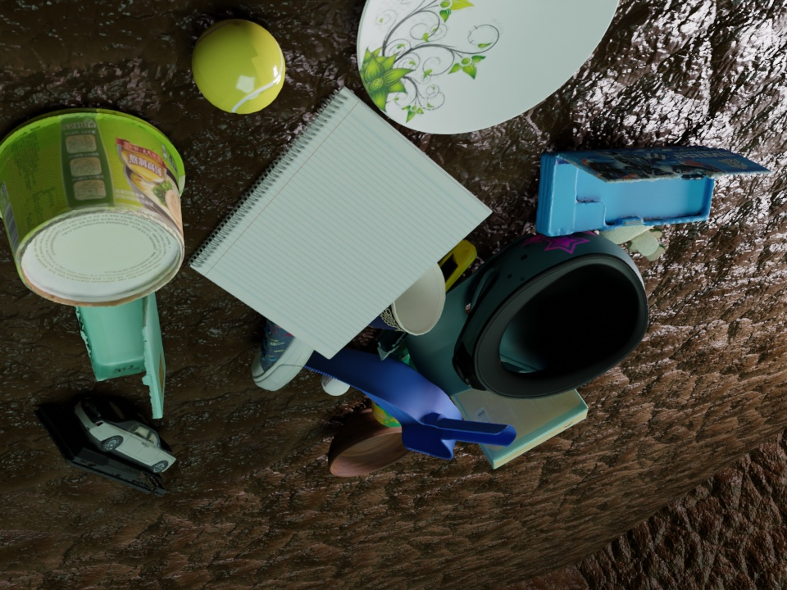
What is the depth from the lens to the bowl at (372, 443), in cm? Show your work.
Opposite edges: (328, 452), (408, 452)
Actual size parallel to the image plane: about 12.5 cm
Size in the image = 408 - 328 = 80 px
Focal length: about 750 px
Distance from the camera = focal length * actual size / size in the image = 750 * 12.5 / 80 = 117.2 cm
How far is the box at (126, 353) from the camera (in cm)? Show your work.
Opposite edges: (132, 301), (153, 418)
Actual size parallel to the image plane: about 11.8 cm
Size in the image = sqrt((153 - 132)^2 + (418 - 301)^2) = 119 px
Distance from the camera = focal length * actual size / size in the image = 750 * 11.8 / 119 = 74.4 cm
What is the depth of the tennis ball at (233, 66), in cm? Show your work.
Opposite edges: (238, 19), (238, 114)
Actual size parallel to the image plane: about 6.8 cm
Size in the image = 114 - 19 = 95 px
Distance from the camera = focal length * actual size / size in the image = 750 * 6.8 / 95 = 53.7 cm
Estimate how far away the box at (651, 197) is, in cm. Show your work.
Opposite edges: (539, 185), (769, 172)
Actual size parallel to the image plane: about 25.5 cm
Size in the image = sqrt((769 - 539)^2 + (185 - 172)^2) = 230 px
Distance from the camera = focal length * actual size / size in the image = 750 * 25.5 / 230 = 83.2 cm
